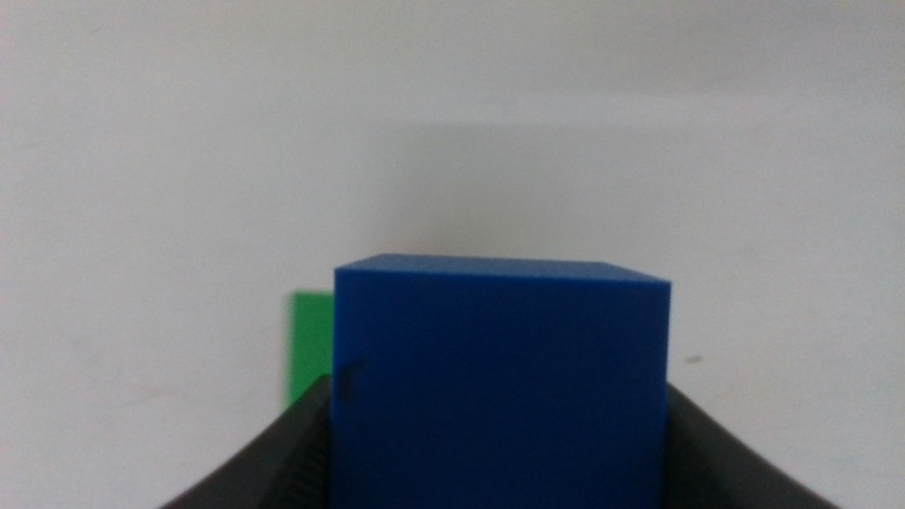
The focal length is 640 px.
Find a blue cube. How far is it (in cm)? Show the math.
Position in the image: (498, 410)
Edges: (333, 380), (664, 390)
Span in pixels = √((664 − 333)² + (390 − 380)²) = 331 px
Actual span ≈ 5.2 cm
Depth = focal length × actual span ÷ span in pixels = 640 × 5.2 ÷ 331 = 10.1 cm
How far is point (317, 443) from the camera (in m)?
0.09
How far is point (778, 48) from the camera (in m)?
0.34
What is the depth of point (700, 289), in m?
0.31
